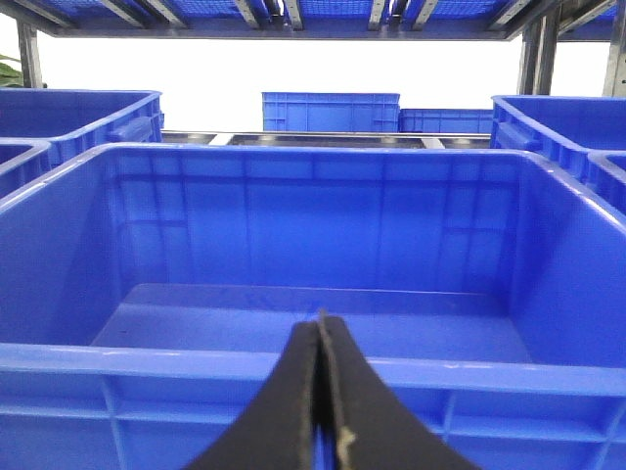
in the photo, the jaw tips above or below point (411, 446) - Above.
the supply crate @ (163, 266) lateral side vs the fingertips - Left.
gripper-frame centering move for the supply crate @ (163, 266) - Left by 0.166 m and down by 0.159 m.
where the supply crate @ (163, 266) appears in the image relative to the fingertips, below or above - Above.
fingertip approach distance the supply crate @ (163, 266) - 0.380 m.
